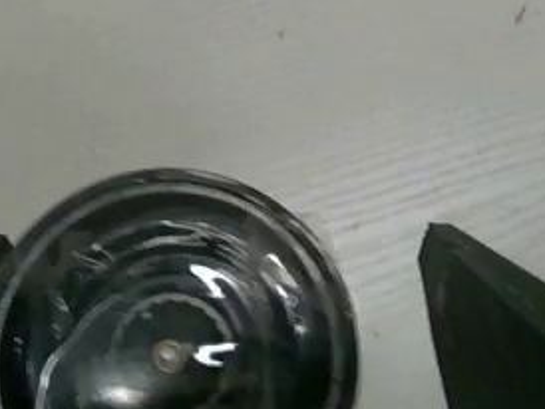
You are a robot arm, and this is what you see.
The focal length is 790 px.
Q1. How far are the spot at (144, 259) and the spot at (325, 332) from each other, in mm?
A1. 32 mm

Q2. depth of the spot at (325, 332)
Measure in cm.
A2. 12.8 cm

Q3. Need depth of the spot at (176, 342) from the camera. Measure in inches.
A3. 5.0 in

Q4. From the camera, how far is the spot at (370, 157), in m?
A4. 0.269 m

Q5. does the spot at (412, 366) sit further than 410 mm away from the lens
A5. Nope

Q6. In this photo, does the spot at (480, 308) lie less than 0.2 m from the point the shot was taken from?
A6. Yep

